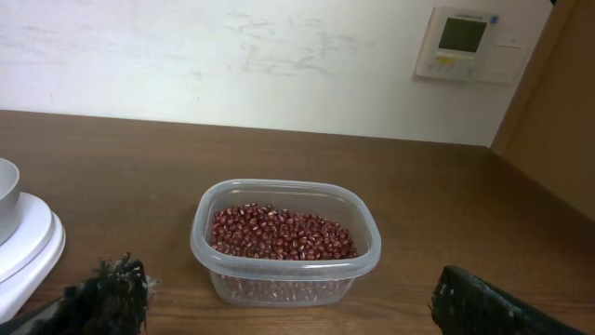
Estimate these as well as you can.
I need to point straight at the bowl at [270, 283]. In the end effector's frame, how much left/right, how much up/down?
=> It's 2.1 centimetres left and 11.4 centimetres down in the gripper's frame.
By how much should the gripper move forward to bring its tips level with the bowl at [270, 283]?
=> 11.0 centimetres.
